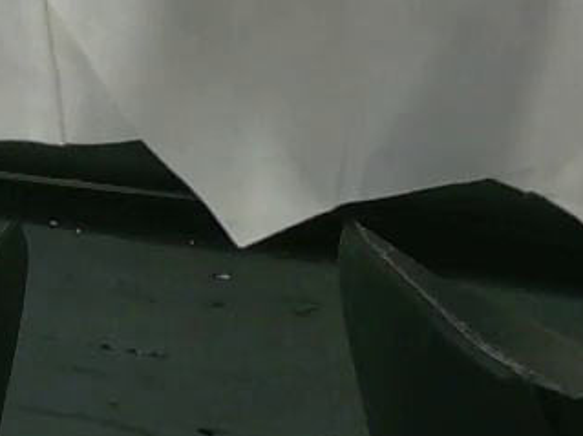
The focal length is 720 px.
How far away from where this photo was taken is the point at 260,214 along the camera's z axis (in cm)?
16.7

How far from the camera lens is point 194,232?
6.86 inches

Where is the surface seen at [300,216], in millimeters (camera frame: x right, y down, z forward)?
(2, -1, 167)

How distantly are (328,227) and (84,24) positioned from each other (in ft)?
0.241

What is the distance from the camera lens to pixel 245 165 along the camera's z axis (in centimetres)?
16.0

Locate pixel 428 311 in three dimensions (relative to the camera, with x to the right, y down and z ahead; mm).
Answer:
(18, 12, 102)

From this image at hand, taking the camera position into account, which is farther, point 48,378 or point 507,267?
point 48,378

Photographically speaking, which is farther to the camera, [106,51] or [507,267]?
[507,267]

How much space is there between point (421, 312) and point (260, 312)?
0.280ft

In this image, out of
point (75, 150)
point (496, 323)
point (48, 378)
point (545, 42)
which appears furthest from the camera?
point (48, 378)

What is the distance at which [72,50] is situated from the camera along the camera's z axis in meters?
0.149

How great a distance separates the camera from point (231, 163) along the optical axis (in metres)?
0.159

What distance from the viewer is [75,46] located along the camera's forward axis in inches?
5.85

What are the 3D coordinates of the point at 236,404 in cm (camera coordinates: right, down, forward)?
(-1.6, 5.0, 20.0)

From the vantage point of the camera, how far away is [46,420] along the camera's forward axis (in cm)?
21.1

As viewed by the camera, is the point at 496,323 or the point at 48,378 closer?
the point at 496,323

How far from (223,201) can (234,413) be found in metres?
0.068

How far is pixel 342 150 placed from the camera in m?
0.157

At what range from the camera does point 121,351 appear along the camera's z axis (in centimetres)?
19.4

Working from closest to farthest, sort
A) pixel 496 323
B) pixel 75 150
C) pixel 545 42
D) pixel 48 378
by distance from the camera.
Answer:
pixel 496 323, pixel 545 42, pixel 75 150, pixel 48 378

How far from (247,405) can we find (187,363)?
0.021 m

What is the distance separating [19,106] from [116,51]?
2.6 cm

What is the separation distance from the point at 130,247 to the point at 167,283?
0.013 meters
